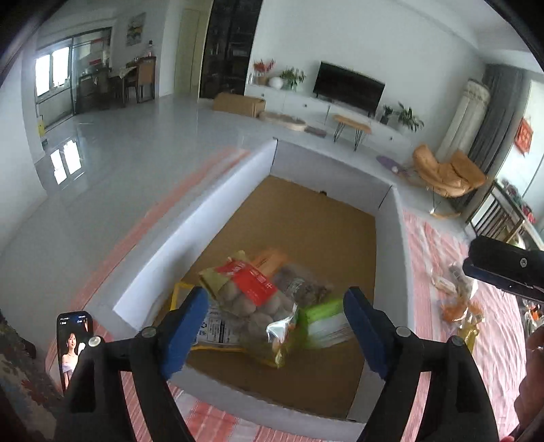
Under 10 cm from the camera, the green-and-white pack seen at 323,321? True or false?
False.
What's the distance from my viewpoint to the spot at 316,357?
23.5 cm.
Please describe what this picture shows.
The picture shows dark gripper fingers above a large open box holding several packaged items, set on a pink patterned surface in a bright room with a television and an orange lounge chair in the background.
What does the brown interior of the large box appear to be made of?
It appears to be made of cardboard.
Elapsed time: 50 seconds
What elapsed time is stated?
The stated elapsed time is 50 seconds.
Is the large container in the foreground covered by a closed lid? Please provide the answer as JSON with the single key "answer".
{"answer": "no"}
Which one is closer up, the white-walled box seen at 190,218 or the red label seen at 253,298?
The red label.
